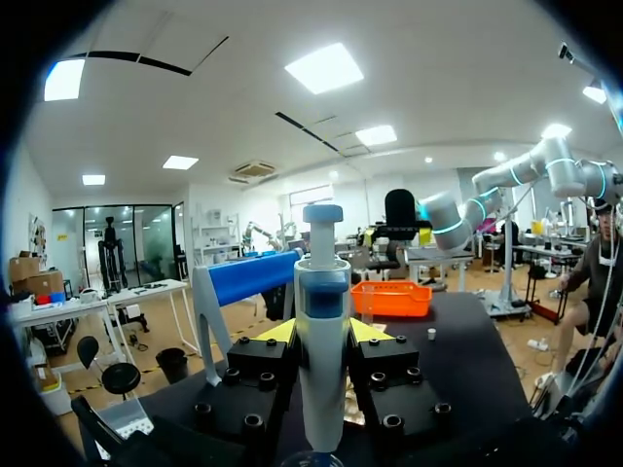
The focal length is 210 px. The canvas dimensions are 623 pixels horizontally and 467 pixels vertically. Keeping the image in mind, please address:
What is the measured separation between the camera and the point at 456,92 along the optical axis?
1613 millimetres

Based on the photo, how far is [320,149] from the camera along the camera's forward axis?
141.47 inches

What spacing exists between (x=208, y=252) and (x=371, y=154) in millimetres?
4194

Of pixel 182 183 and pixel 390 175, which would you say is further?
pixel 390 175

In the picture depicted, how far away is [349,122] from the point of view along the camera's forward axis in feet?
8.62

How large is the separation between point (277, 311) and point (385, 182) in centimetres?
479.3

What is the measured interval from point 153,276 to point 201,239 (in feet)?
6.89

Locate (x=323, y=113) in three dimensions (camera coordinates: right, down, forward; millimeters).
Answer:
(34, -1725, 2355)

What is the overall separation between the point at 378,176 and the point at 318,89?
12.787 ft

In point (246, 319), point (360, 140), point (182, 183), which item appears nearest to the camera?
point (246, 319)

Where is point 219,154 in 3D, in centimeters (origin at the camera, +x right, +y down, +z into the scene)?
(-181.0, -159.0, 312.2)

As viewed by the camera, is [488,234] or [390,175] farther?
[390,175]

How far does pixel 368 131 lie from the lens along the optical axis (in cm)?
286.6

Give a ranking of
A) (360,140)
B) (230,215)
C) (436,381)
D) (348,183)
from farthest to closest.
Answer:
(348,183) > (230,215) > (360,140) > (436,381)

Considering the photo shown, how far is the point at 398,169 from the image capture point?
4760 mm

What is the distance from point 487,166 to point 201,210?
7.50 meters

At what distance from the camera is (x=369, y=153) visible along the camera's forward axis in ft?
12.64

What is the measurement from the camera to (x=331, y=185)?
580.7cm

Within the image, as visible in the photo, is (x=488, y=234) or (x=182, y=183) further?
(x=182, y=183)

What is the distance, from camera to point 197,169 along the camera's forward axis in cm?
355.1

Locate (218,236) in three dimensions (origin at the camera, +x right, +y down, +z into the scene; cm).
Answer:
(-252.6, -15.7, 465.9)

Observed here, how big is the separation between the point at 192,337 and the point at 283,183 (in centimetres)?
439.1

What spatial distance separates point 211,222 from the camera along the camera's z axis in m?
4.51
